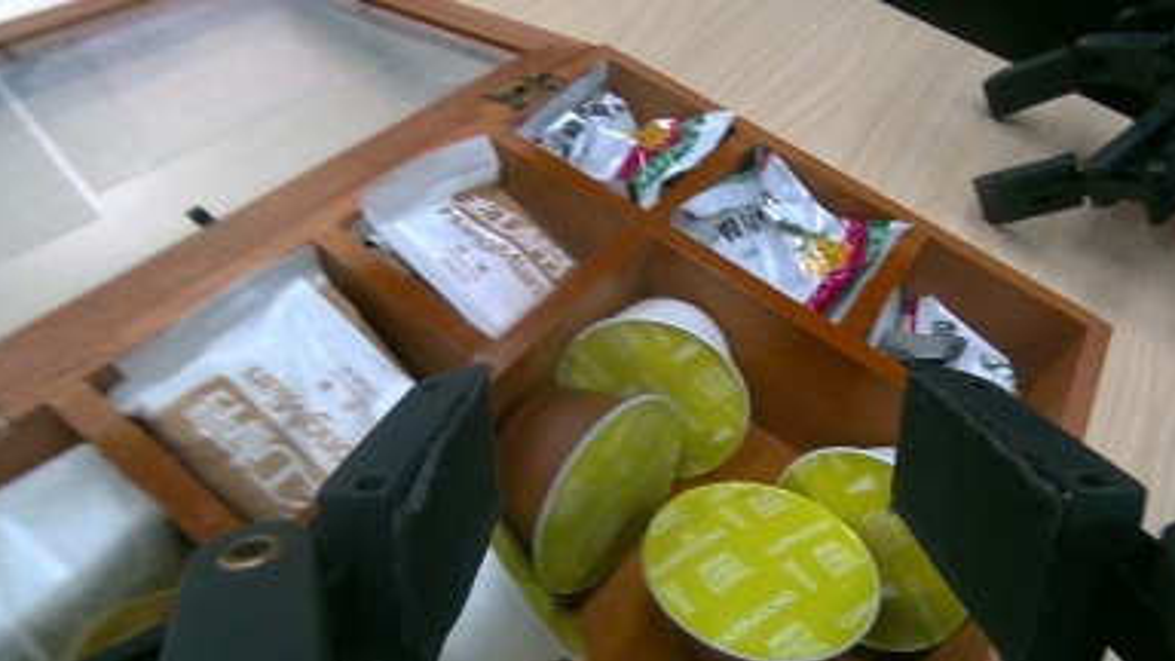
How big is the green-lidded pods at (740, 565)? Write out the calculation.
Physical span ~ 5.2 cm
Edge pixels: (652, 525), (869, 624)
Span in the image = sqrt((869 - 652)**2 + (624 - 525)**2) = 239 px
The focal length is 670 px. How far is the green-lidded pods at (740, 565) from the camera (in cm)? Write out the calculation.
Depth = focal length * physical span / span in the image = 670 * 5.2 / 239 = 14.6 cm
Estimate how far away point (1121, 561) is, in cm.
6.5
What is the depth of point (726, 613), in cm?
13.9
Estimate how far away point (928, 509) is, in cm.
9.0
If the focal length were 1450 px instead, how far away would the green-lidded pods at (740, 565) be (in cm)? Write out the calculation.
Depth = focal length * physical span / span in the image = 1450 * 5.2 / 239 = 31.5 cm
